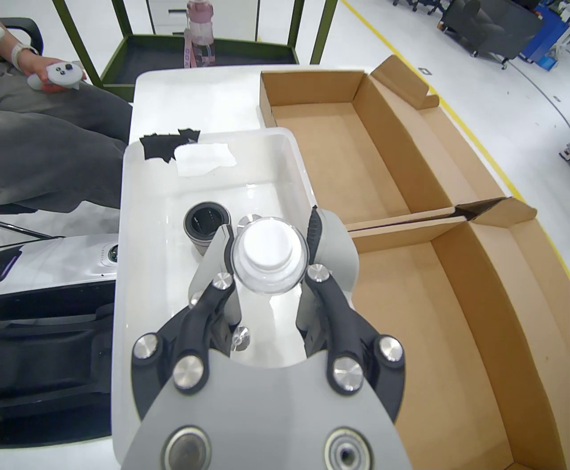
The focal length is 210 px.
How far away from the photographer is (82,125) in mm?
473

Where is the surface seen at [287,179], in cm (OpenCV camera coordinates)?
(1.2, -6.5, 29.9)

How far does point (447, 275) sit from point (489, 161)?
1769 millimetres

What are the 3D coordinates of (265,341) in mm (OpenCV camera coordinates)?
(-15, 139, 253)

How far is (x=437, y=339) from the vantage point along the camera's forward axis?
26.7 cm

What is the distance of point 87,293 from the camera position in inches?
19.03

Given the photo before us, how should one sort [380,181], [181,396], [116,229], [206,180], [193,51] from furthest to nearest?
1. [116,229]
2. [193,51]
3. [380,181]
4. [206,180]
5. [181,396]

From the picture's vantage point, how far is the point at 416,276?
0.987 ft

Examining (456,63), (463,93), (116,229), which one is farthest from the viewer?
(456,63)

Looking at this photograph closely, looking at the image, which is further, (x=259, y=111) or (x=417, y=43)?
(x=417, y=43)

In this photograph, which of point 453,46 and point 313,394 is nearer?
point 313,394

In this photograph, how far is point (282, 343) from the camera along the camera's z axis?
0.254 meters

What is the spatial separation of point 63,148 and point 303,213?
526 mm

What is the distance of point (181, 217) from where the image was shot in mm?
308

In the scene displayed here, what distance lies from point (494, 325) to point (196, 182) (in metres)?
0.444

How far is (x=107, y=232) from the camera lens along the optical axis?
0.852m

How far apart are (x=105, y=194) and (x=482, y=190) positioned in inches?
34.75

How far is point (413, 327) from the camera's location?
0.271m

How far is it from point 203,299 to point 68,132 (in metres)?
0.585

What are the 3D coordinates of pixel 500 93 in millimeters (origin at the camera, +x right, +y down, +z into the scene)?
(2360, -1402, 1985)

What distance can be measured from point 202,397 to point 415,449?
317 mm

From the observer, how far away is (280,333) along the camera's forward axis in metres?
0.258

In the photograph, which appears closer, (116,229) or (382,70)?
(382,70)
